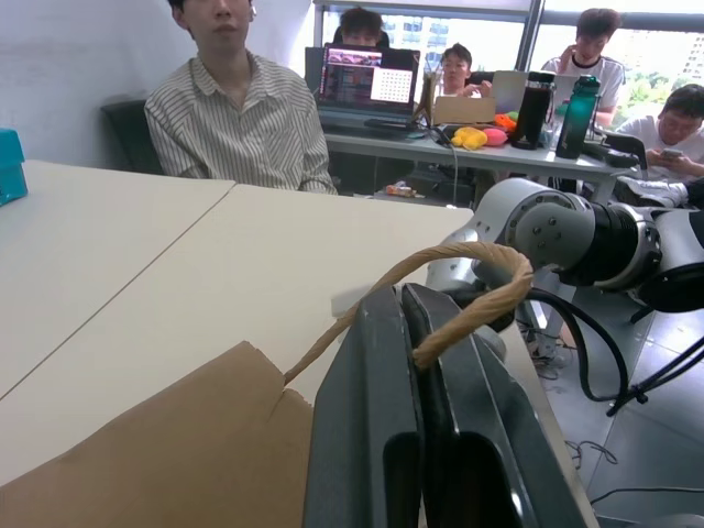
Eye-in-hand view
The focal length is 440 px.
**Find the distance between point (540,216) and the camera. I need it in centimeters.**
Maybe 29.6 centimeters.

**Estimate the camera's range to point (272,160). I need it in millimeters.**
Its depth is about 1006 millimeters.

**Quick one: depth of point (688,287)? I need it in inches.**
11.3 inches or so.

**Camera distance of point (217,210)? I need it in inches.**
I'd say 24.7 inches.

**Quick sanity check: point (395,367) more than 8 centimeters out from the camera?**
no

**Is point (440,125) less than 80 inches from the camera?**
yes

